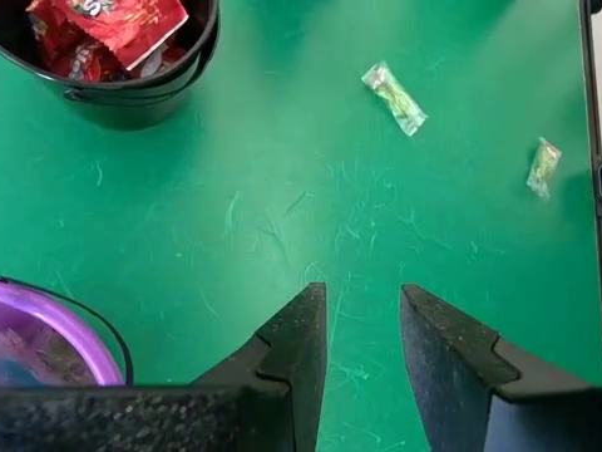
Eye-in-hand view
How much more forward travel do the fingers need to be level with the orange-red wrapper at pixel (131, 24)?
23 cm more.
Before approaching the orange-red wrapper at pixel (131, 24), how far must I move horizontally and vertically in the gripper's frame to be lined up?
The gripper should go 15 cm to the left and 10 cm up.
